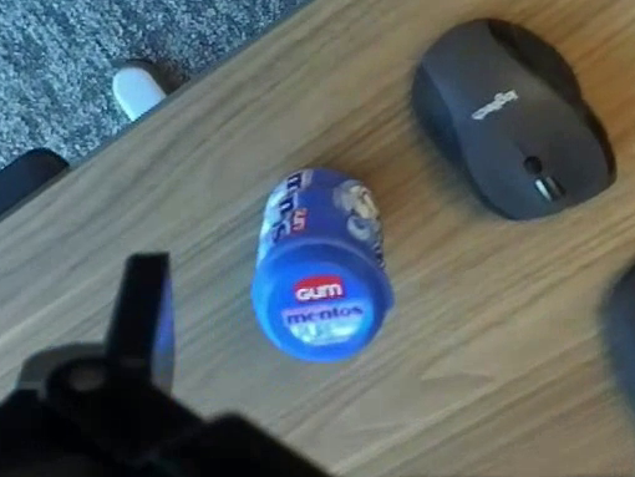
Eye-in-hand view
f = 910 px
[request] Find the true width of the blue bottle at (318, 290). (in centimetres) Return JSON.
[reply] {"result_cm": 5.3}
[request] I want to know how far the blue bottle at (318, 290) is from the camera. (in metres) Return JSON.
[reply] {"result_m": 0.366}
